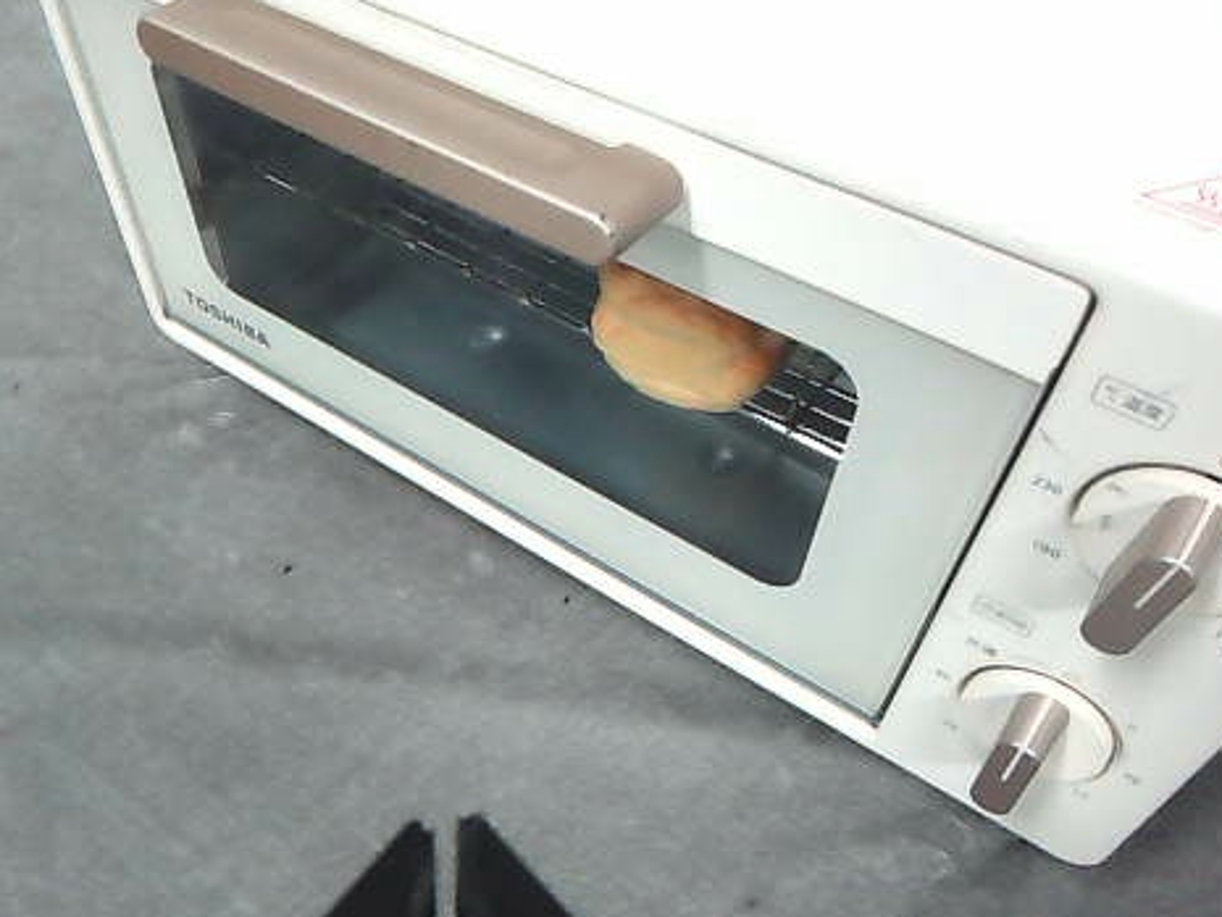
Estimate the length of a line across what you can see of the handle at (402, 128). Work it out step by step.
True span ≈ 2.4 cm
Edge pixels: (386, 169), (426, 72)
Apparent span = √((426 - 386)² + (169 - 72)²) = 105 px
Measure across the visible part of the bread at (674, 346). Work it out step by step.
True span ≈ 4.9 cm
Edge pixels: (594, 311), (760, 384)
Apparent span = √((760 - 594)² + (384 - 311)²) = 181 px
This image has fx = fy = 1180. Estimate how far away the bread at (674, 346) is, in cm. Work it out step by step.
Distance from the camera = focal length · true span / apparent span = 1180 · 4.9 / 181 = 31.9 cm
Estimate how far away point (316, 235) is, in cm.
45.3
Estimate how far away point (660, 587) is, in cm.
36.5
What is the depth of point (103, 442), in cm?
46.0
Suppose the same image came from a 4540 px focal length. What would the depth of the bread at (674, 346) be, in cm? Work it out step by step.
Distance from the camera = focal length · true span / apparent span = 4540 · 4.9 / 181 = 122.9 cm
